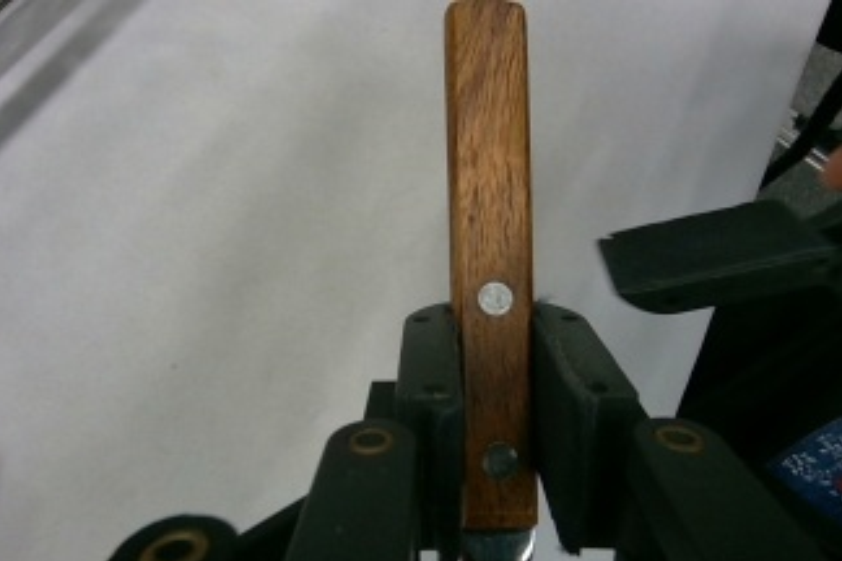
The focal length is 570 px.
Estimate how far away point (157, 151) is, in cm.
16.6
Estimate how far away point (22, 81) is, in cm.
16.0
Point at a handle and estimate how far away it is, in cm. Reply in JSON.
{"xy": [487, 235], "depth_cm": 8.6}
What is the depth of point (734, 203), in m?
0.221
